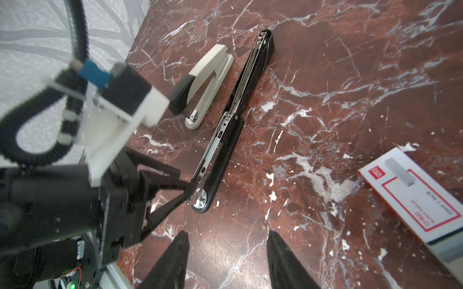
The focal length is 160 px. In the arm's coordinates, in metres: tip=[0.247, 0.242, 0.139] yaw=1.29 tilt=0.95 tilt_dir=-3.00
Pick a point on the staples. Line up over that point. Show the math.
Staples: pixel (411, 198)
Where the gripper would land: (276, 224)
Offset right in the image ≈ 0.124 m
Offset up in the image ≈ 0.023 m
Image right, in the arm's axes = (cos(yaw), sin(yaw)) = (cos(1.29), sin(1.29)) = (0.277, 0.961)
Image up, in the arm's axes = (-sin(yaw), cos(yaw)) = (-0.961, 0.277)
Move = offset right × image right + offset up × image up = 0.124 × (0.277, 0.961) + 0.023 × (-0.961, 0.277) = (0.012, 0.126) m
Goal = tip + move = (0.247, 0.242) + (0.012, 0.126) = (0.259, 0.368) m
Length of the move = √(0.012² + 0.126²) = 0.127 m
Already lined up (within 0.02 m)? 0.127 ≥ 0.02, so no
